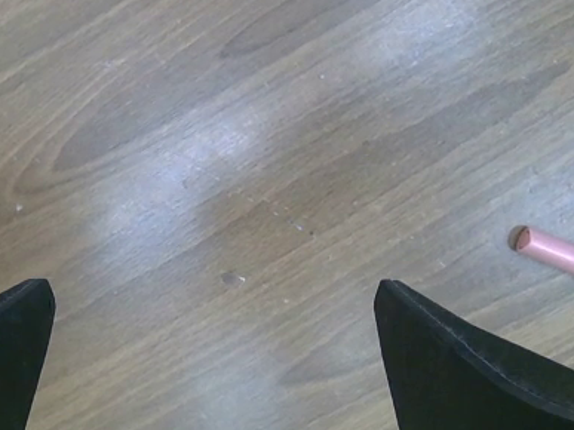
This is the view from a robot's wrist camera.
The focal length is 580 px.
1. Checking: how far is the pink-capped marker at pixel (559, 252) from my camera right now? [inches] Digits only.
10.4
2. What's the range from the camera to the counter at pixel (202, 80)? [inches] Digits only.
10.4
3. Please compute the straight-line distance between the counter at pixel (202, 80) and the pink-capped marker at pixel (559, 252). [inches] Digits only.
6.9
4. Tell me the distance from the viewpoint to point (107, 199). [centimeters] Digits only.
27.1
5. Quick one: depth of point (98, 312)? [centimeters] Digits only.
27.7
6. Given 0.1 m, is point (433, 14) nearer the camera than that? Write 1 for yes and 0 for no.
0
